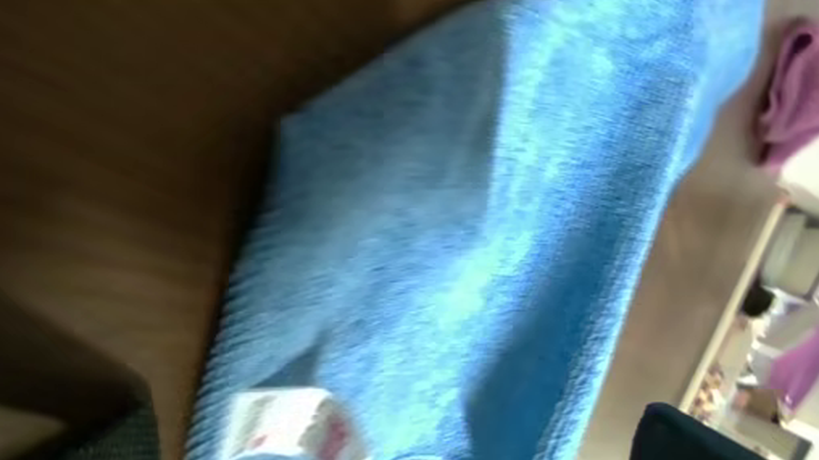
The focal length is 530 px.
Question: Say the move that gets the fingers lined up with the blue cloth at pixel <478, 170>. Answer in centimetres.
Answer: 2.4 cm right and 3.0 cm up

Question: By how much should the gripper move forward to bring its tips level with the blue cloth at pixel <478, 170>, in centimetres?
Answer: about 5.7 cm

